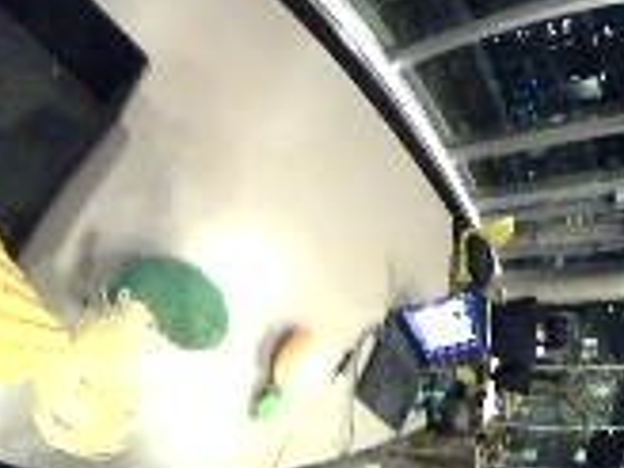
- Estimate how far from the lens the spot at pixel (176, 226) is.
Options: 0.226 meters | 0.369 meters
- 0.369 meters
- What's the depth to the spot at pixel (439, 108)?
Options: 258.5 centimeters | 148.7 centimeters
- 258.5 centimeters
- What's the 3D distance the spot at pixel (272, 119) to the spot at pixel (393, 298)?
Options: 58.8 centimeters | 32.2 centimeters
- 58.8 centimeters
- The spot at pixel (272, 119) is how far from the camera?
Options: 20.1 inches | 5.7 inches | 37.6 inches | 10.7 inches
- 20.1 inches
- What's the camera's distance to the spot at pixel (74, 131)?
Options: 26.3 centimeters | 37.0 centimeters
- 26.3 centimeters
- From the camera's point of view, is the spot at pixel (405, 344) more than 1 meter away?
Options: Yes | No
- No
